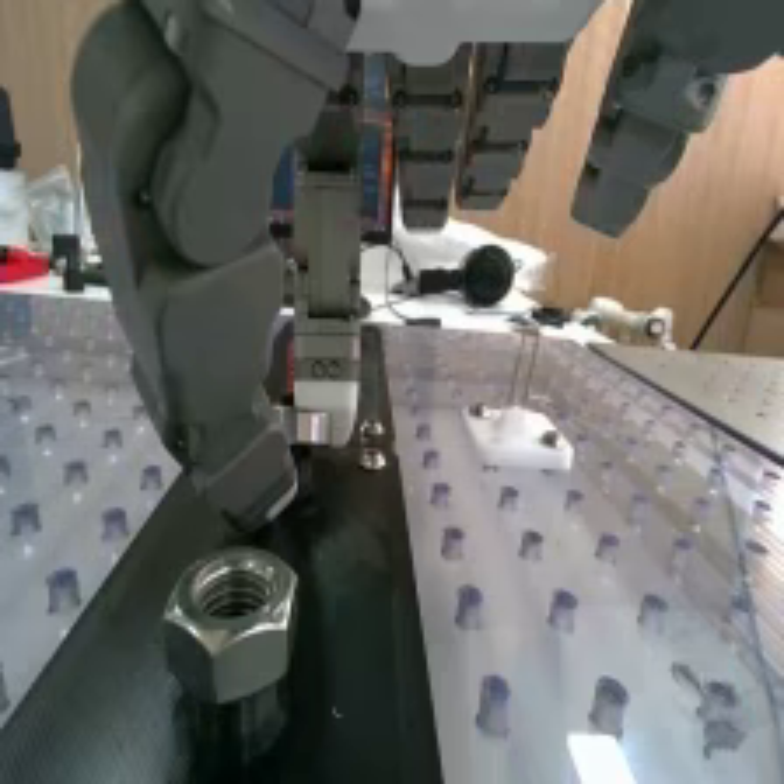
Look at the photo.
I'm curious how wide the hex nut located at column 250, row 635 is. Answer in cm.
1.8 cm
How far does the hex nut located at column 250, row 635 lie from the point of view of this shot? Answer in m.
0.069 m
